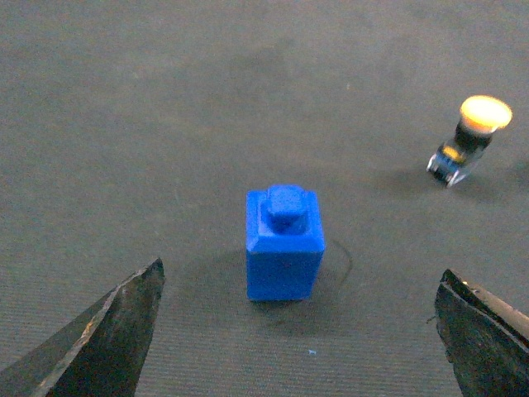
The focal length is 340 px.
the blue bin width, estimated: 4.4 centimeters
depth reading for the blue bin: 19.0 centimeters
